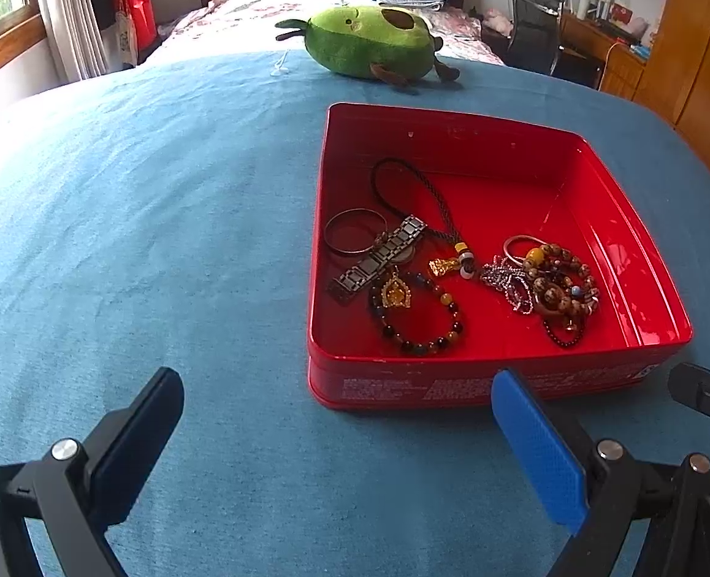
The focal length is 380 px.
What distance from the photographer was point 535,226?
1.028ft

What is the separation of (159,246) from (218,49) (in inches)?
59.01

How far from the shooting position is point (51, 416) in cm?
17.9

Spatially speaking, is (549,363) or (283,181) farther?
(283,181)

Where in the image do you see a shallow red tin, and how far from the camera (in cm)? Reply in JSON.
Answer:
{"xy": [636, 289], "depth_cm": 24.0}

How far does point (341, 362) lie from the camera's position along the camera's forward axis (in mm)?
159

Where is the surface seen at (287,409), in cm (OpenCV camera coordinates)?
(-3.8, 7.0, 20.7)

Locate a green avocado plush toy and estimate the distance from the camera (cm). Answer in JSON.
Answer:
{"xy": [366, 41], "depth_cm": 41.0}

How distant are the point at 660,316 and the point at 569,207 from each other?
16.2 cm

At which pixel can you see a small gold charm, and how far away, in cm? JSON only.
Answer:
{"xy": [442, 268], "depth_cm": 27.2}

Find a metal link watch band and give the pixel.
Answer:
(378,259)

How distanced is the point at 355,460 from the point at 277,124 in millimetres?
342

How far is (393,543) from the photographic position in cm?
16.6

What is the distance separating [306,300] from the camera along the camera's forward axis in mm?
254

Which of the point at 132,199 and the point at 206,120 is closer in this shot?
the point at 132,199

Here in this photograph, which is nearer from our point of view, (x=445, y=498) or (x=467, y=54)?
(x=445, y=498)

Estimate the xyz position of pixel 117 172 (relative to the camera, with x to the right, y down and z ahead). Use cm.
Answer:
(-24.8, -11.9, 32.4)

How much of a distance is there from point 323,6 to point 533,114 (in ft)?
6.162

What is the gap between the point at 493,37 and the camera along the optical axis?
1.946m

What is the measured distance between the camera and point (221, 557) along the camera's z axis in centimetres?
15.2

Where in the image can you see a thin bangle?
(354, 232)

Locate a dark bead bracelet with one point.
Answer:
(418, 317)

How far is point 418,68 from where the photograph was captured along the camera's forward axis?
44.4cm
